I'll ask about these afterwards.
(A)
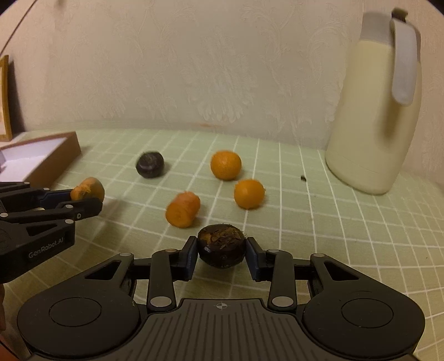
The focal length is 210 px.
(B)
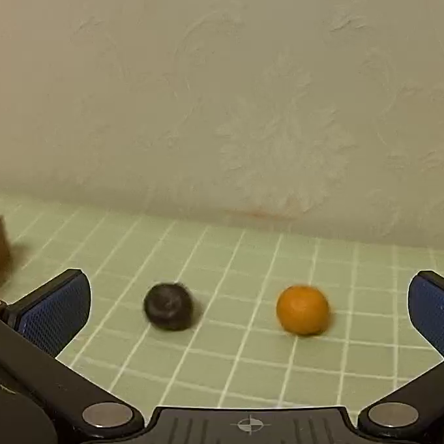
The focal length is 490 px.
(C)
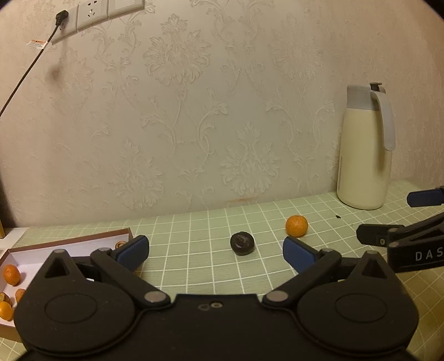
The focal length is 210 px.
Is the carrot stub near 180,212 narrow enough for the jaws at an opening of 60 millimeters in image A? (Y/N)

Y

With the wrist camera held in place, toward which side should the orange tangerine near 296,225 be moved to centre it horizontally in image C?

left

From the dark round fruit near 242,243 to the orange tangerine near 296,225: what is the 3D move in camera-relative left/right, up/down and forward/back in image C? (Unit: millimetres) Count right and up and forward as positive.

[96, 22, 16]

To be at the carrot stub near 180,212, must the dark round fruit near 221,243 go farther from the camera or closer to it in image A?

farther

